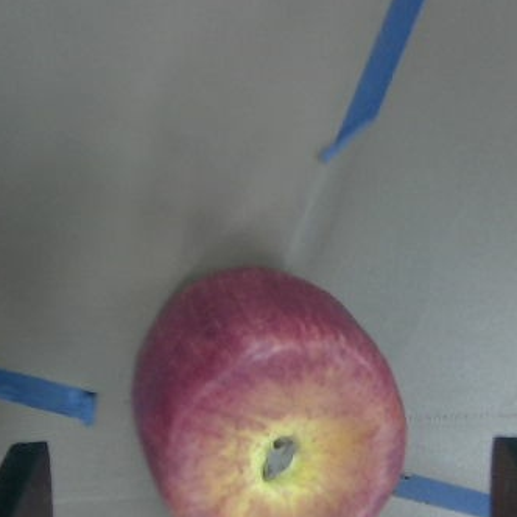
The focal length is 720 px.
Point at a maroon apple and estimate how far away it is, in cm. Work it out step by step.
Pixel: (270, 407)
Edges: (147, 458), (392, 376)
Size in pixels = √((392 − 147)² + (458 − 376)²) = 258 px
Physical size ≈ 6.5 cm
Depth = focal length × physical size ÷ size in pixels = 720 × 6.5 ÷ 258 = 18.1 cm
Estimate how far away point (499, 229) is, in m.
0.246
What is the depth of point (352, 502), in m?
0.181
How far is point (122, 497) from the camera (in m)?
0.241
